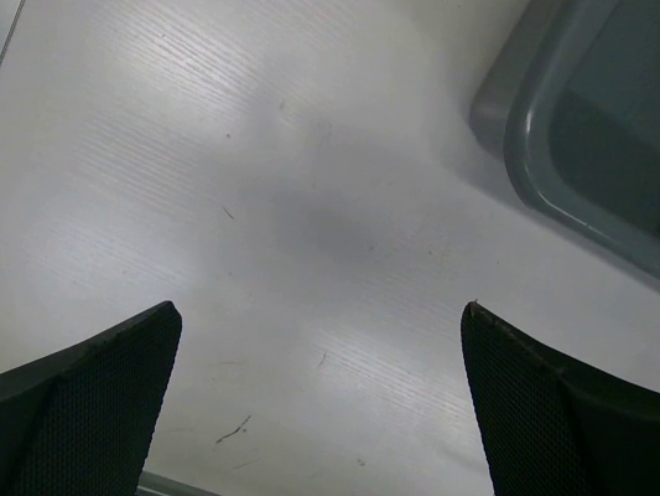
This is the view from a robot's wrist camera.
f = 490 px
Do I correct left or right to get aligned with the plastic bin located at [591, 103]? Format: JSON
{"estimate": "right"}
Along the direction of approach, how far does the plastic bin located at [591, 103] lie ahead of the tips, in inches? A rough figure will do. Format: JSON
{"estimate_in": 10}
